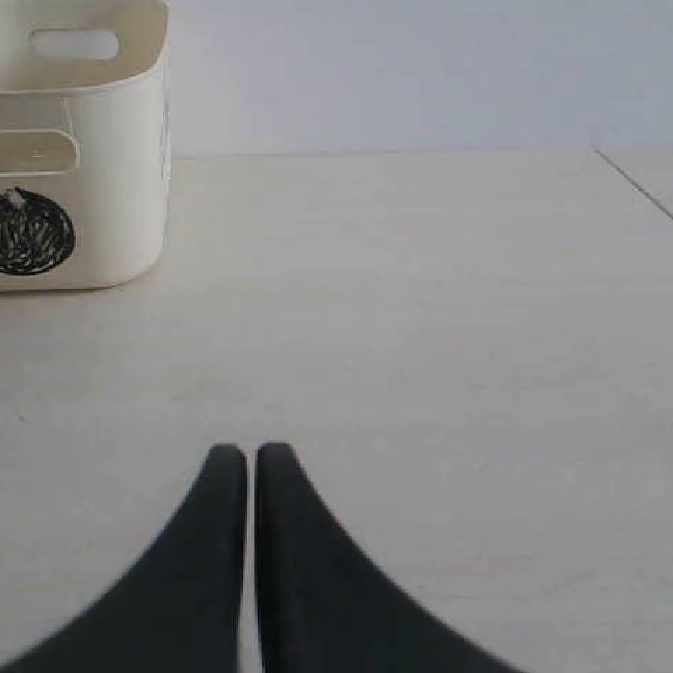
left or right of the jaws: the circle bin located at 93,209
left
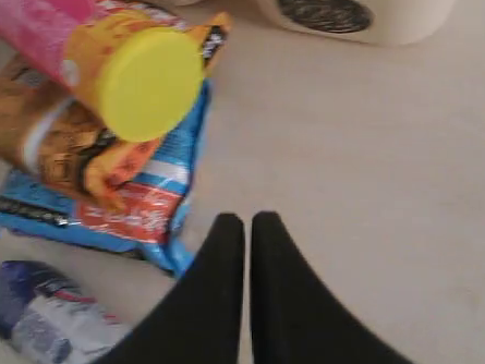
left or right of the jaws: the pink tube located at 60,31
left
